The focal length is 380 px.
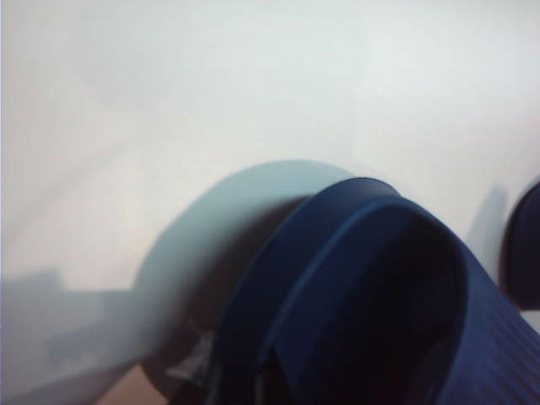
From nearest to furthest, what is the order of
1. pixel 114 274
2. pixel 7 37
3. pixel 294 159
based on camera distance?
pixel 7 37 < pixel 114 274 < pixel 294 159

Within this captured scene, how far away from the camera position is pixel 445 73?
187mm

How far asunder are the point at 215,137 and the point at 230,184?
0.016 m

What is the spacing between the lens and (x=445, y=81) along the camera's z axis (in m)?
0.189

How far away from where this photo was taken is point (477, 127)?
213 mm

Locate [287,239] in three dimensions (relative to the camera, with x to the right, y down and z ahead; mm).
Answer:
(3, 10, 108)

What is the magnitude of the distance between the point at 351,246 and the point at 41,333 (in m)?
0.102

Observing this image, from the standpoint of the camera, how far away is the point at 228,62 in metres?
0.118

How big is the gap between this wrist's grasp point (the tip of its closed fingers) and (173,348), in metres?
0.039

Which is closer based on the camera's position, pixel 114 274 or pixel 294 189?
pixel 114 274

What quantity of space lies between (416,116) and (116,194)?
5.41 inches

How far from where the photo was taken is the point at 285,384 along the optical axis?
3.18 inches

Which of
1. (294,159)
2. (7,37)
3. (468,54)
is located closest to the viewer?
(7,37)

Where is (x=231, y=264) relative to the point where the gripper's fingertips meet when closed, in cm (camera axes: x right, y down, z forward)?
(-0.7, -1.7, 3.7)

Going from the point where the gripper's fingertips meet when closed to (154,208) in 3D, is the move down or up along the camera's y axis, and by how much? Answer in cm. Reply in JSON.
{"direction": "up", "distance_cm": 3.6}

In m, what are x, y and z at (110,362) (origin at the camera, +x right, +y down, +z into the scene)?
(-0.049, 0.047, 0.113)

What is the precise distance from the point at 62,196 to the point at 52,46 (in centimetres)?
3.6

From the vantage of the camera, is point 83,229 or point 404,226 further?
point 404,226

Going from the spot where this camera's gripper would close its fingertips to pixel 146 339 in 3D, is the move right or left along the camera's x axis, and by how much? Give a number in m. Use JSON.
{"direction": "left", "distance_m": 0.031}

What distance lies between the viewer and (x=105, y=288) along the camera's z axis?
0.356ft

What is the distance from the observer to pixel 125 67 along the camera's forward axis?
0.101 m

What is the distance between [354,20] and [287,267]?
0.101 meters

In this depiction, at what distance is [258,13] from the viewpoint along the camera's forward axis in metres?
0.121

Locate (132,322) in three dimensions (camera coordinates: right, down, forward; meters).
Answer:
(-0.043, 0.036, 0.115)

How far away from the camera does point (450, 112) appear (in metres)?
0.196

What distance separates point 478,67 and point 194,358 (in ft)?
0.650

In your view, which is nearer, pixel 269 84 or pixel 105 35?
pixel 105 35
